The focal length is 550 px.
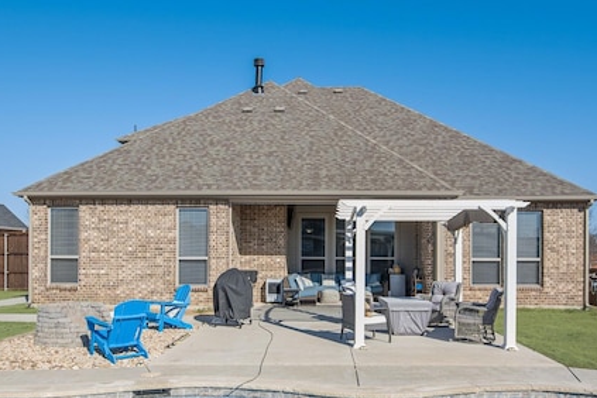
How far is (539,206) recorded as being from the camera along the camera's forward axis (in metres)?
15.3

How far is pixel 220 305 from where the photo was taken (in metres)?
11.5

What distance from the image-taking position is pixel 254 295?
52.1ft

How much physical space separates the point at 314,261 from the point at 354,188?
3.49 m

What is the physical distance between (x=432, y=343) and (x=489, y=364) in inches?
76.4

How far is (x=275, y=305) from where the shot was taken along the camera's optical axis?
15.5m

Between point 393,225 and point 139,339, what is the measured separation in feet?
33.6

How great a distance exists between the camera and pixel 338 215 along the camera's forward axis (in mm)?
12277

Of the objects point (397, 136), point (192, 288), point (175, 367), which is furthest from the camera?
point (397, 136)

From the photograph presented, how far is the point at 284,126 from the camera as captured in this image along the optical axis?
17866mm

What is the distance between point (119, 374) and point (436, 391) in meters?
4.28

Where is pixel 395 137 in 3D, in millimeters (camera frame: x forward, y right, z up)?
(18768, 3321, 2087)

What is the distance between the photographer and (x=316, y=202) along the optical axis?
15.0 meters

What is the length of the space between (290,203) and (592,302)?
10.9 meters

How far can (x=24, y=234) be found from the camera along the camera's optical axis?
2215 centimetres

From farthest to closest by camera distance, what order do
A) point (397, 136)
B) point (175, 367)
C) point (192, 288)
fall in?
point (397, 136) > point (192, 288) > point (175, 367)

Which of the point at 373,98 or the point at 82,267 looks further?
the point at 373,98

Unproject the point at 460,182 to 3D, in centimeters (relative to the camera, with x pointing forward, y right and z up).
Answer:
(1593, 471, 47)

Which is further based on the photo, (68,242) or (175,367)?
(68,242)

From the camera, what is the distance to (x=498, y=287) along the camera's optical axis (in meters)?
15.3

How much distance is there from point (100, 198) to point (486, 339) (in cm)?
1034

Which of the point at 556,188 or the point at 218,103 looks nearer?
the point at 556,188

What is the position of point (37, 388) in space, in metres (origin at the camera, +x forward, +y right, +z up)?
(6.73, -3.25, -2.36)
